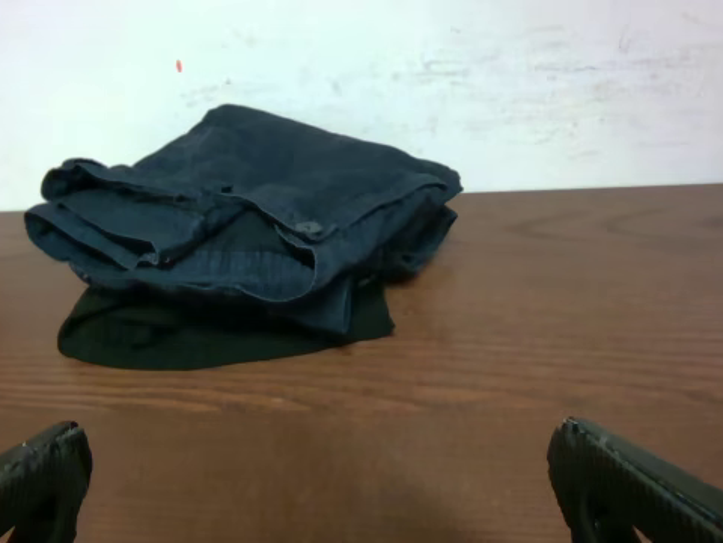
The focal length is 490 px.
The lateral shift required before the jaws line up with the fabric at (131,329) is 145 millimeters to the left.
The camera sees the fabric at (131,329) at a depth of 373 millimeters.
To be in line with the dark navy denim garment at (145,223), the fingertips should slide 115 millimeters to the left.
